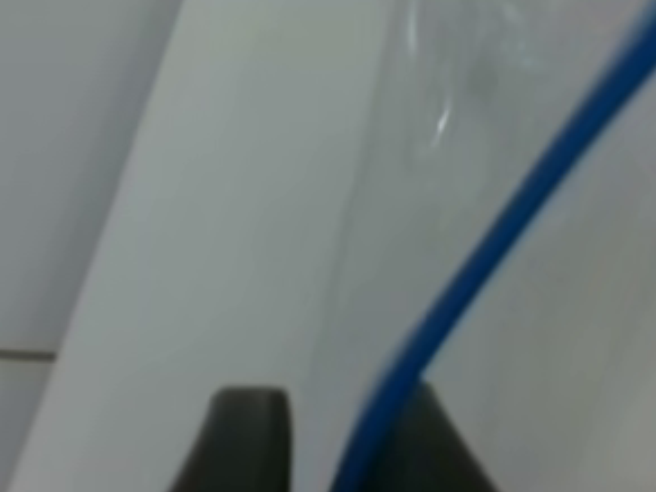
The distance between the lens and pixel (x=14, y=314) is three hundred twenty-three millimetres.
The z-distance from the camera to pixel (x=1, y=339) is three hundred twenty-three millimetres.
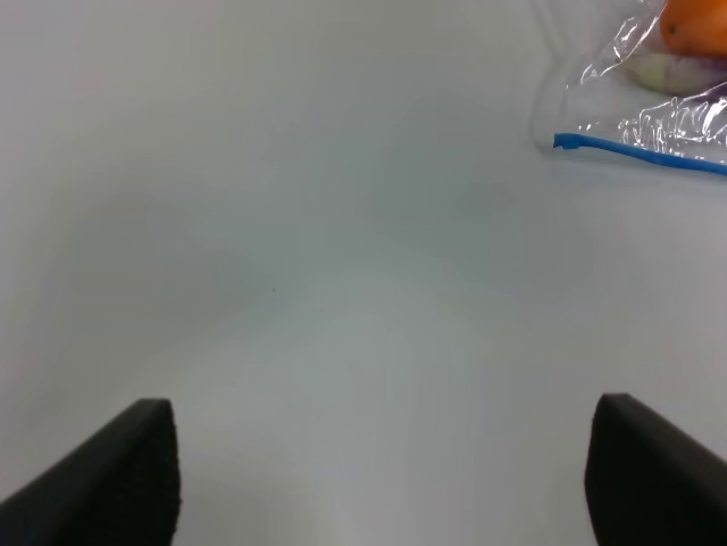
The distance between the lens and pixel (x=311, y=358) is four hundred nineteen millimetres.
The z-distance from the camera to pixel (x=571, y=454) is three hundred ninety-seven millimetres.
